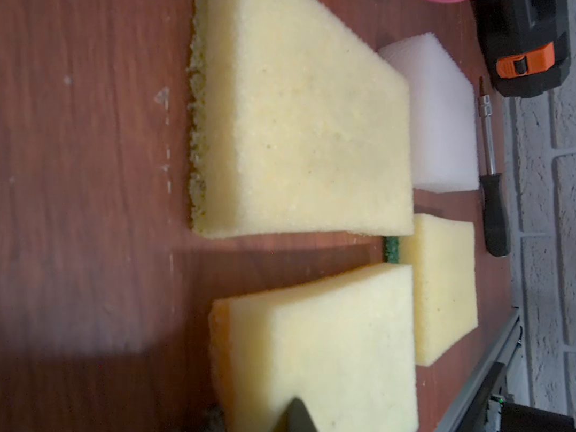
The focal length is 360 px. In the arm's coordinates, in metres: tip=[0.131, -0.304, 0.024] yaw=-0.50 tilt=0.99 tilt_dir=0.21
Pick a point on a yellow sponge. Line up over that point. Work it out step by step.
Yellow sponge: pixel (337, 349)
Spot straight below the gripper: (239, 404)
Offset right in the picture ~ 0.021 m
Offset up in the picture ~ 0.013 m
Picture right, in the arm's axes = (cos(yaw), sin(yaw)) = (cos(-0.50), sin(-0.50)) = (0.878, -0.479)
Picture up, in the arm's axes = (-sin(yaw), cos(yaw)) = (0.479, 0.878)
Move = offset right * picture right + offset up * picture up = 0.021 * (0.878, -0.479) + 0.013 * (0.479, 0.878) = (0.025, 0.001) m
Target = tip + move = (0.131, -0.304) + (0.025, 0.001) = (0.156, -0.303) m
Length of the move = sqrt(0.025**2 + 0.001**2) = 0.025 m
Lined up before moving (within 0.02 m)? 0.025 >= 0.02, so no
